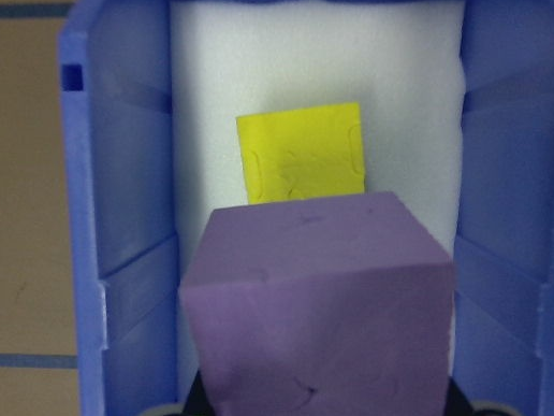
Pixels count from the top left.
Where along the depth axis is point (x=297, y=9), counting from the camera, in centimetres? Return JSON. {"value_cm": 28.8}
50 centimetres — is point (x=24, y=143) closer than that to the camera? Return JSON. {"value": true}
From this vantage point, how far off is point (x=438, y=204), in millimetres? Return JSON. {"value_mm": 299}
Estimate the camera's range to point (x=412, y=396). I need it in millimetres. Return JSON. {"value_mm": 109}
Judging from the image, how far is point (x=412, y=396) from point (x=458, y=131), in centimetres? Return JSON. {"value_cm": 21.7}
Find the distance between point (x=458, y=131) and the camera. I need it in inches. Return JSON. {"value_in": 11.5}
